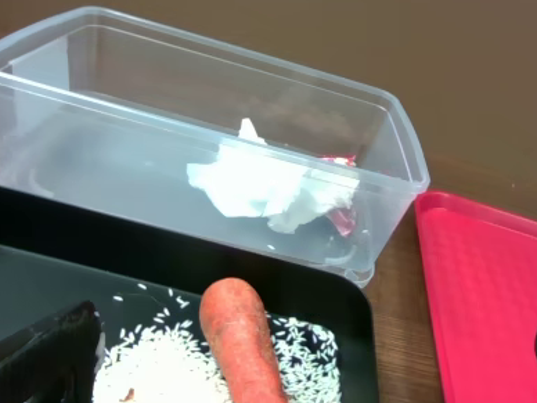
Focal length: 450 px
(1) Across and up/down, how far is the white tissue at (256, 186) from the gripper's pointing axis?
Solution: left by 4.7 cm, down by 8.4 cm
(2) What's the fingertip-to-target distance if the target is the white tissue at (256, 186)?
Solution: ~23.3 cm
